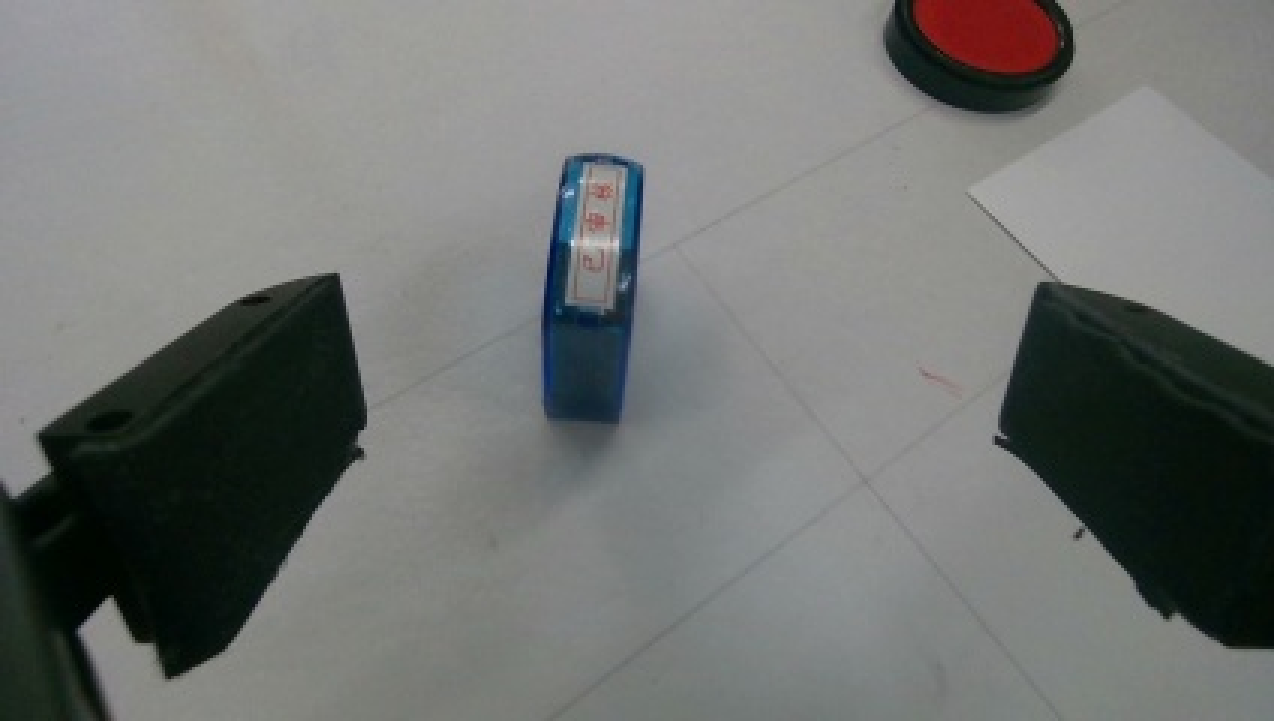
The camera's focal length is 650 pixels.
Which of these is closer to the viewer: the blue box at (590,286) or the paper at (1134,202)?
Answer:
The blue box.
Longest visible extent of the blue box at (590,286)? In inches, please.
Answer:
2.7 inches.
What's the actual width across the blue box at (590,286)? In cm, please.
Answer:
1.8 centimeters.
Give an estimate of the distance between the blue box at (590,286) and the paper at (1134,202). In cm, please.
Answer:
21.3 centimeters.
